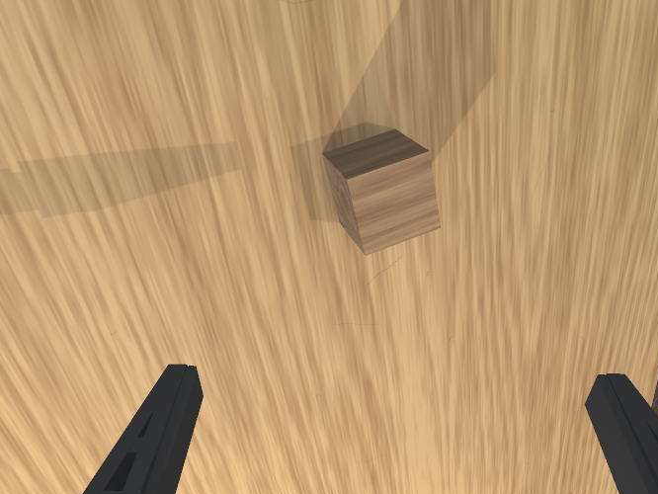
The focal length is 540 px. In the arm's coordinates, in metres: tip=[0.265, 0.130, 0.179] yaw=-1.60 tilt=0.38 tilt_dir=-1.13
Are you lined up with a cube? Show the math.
Cube: at (382, 190)
Spot straight below the gripper: (276, 189)
Offset right in the picture ≈ 0.036 m
Offset up in the picture ≈ 0.008 m
Picture right, in the arm's axes = (cos(yaw), sin(yaw)) = (cos(-1.60), sin(-1.60)) = (-0.029, -1.000)
Picture up, in the arm's axes = (-sin(yaw), cos(yaw)) = (1.000, -0.029)
Move = offset right × picture right + offset up × picture up = 0.036 × (-0.029, -1.000) + 0.008 × (1.000, -0.029) = (0.007, -0.036) m
New position = tip + move = (0.265, 0.130) + (0.007, -0.036) = (0.272, 0.094) m
Length of the move = √(0.007² + (-0.036)²) = 0.037 m
Lined up (within 0.02 m)? 0.037 ≥ 0.02, so no
